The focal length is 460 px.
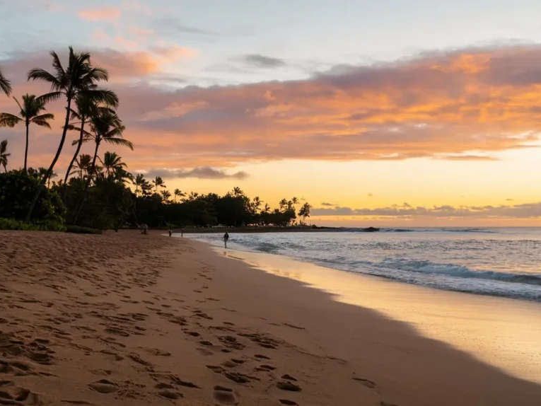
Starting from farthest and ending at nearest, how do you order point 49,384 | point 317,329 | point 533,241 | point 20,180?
point 533,241 → point 20,180 → point 317,329 → point 49,384

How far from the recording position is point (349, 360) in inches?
196

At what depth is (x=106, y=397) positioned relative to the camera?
2.92 metres

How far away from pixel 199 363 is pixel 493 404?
2.55 m

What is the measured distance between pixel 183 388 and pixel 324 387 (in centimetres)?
125

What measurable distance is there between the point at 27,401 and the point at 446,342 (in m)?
5.18

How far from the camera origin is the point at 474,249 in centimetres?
3498

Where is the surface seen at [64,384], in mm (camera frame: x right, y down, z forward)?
(-1327, 1167, 2975)

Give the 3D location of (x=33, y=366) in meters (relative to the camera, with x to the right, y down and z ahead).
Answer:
(-1.62, 1.12, 3.18)

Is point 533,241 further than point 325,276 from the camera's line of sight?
Yes

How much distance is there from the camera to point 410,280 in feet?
47.0

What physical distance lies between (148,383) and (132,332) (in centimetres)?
154

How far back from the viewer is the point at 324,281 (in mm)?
13519

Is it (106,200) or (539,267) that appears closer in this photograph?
(539,267)

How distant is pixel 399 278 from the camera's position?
14914 millimetres

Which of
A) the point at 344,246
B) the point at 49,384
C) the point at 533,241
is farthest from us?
the point at 533,241

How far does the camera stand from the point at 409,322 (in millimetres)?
7489

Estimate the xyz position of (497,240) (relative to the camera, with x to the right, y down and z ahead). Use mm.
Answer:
(28850, 4725, 58026)

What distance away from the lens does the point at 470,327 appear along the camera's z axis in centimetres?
718

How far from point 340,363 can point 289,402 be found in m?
1.52

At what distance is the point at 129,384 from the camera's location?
10.6ft

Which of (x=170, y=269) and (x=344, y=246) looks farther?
(x=344, y=246)

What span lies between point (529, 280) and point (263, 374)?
13.9 meters
